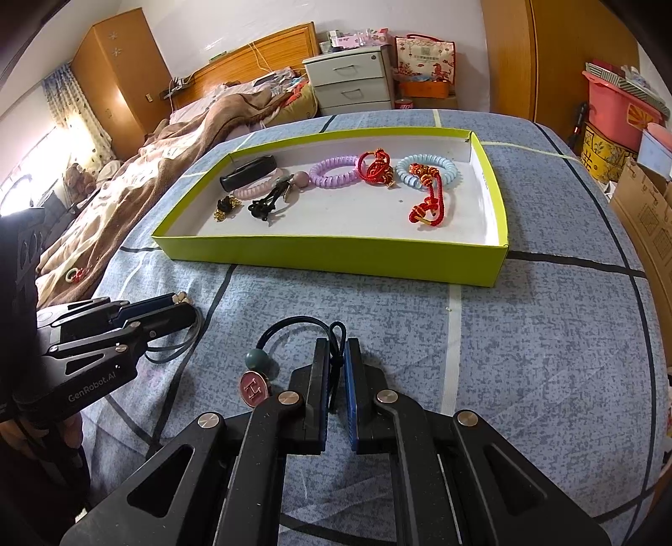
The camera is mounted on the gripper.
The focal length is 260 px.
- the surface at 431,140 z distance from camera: 198 mm
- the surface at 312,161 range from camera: 252 mm
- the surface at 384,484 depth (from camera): 83 mm
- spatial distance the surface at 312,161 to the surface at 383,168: 95 mm
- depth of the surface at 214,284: 181 mm
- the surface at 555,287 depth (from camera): 111 mm
